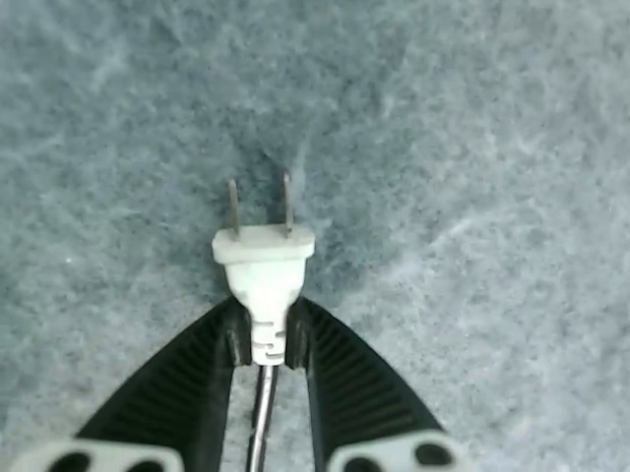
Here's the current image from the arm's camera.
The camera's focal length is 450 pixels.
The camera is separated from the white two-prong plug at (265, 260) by 11.8 cm.
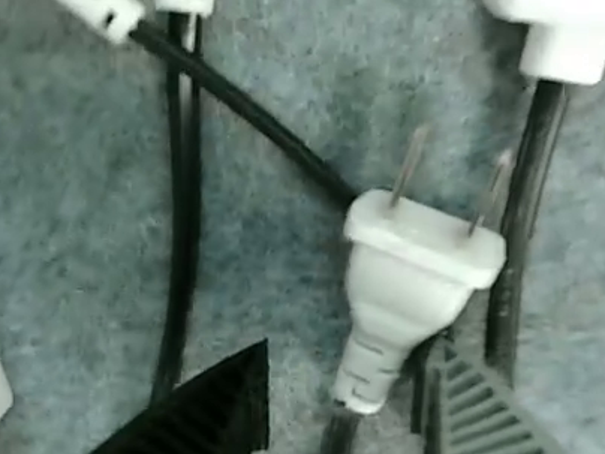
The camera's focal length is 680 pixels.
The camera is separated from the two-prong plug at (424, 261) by 10.7 cm.
